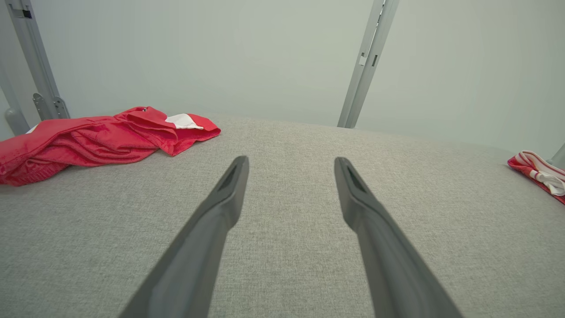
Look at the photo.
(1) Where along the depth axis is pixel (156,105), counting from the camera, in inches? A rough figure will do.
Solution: In camera coordinates, pixel (156,105) has a depth of 29 inches.
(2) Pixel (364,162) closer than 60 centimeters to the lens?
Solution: yes
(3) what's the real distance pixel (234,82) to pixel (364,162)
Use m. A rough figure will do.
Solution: The real-world distance between pixel (234,82) and pixel (364,162) is approximately 0.53 meters.
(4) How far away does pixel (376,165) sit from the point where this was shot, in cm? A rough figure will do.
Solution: Pixel (376,165) is at a depth of 35 centimeters.
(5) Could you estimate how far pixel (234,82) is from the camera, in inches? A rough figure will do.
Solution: In camera coordinates, pixel (234,82) has a depth of 28 inches.
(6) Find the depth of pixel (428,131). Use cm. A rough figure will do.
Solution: The range from the camera to pixel (428,131) is 83 centimeters.
